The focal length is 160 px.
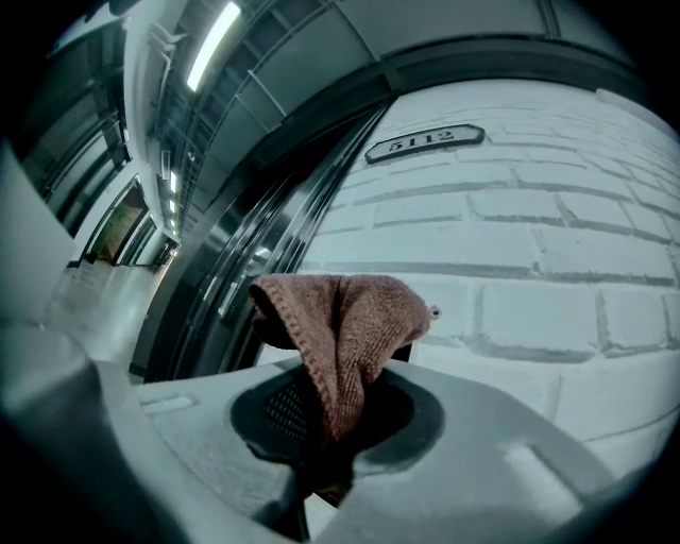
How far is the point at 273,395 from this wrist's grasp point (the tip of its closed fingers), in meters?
0.058

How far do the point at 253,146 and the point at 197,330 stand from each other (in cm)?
217.0

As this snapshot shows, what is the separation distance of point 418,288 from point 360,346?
0.097m

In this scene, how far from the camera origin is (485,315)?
99mm

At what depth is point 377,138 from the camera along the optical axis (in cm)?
41.6

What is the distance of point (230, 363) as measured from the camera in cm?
17.4

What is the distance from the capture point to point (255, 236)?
3.561ft

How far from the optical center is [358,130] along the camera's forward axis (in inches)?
18.45

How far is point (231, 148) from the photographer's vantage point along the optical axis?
1650 millimetres

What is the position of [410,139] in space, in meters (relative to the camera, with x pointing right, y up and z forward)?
(0.161, 0.304, 0.294)

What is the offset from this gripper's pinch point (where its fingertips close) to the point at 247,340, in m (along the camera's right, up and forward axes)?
(-0.122, -0.043, 0.086)

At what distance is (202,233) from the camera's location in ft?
5.316

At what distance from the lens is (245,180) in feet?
6.722

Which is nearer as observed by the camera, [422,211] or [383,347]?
[383,347]

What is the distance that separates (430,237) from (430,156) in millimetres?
199

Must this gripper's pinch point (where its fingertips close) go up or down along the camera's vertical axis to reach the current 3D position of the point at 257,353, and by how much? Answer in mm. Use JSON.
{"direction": "down", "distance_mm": 62}

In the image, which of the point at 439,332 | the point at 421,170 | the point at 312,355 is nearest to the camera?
the point at 312,355

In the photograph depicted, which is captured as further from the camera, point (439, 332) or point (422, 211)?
point (422, 211)

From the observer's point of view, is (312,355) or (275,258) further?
(275,258)

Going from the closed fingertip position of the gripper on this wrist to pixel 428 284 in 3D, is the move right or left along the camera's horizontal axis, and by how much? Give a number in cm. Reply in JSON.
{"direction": "right", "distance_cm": 8.9}

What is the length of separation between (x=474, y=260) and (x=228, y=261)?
1226 millimetres

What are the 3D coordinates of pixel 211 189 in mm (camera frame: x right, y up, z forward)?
(-2629, 1650, 2543)

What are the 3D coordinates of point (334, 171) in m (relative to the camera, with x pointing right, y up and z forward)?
(-0.016, 0.230, 0.338)

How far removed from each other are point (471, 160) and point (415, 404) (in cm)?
31.8

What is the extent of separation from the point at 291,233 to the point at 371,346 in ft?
0.761

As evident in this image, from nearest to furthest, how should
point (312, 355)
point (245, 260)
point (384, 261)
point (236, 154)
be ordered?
point (312, 355) → point (384, 261) → point (245, 260) → point (236, 154)

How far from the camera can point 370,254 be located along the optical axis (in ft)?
0.634
